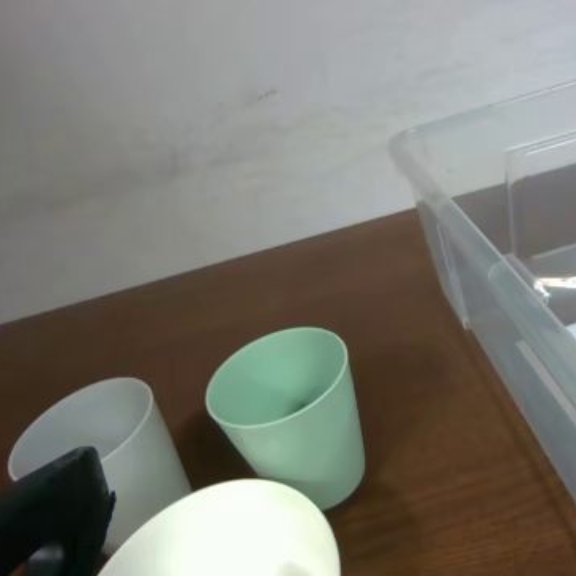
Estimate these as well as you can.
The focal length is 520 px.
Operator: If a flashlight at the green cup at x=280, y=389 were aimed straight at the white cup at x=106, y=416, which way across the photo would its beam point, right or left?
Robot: Left.
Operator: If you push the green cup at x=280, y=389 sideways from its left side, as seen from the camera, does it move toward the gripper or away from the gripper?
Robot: Toward the gripper.
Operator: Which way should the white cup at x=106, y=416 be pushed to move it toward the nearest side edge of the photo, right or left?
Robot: Left.
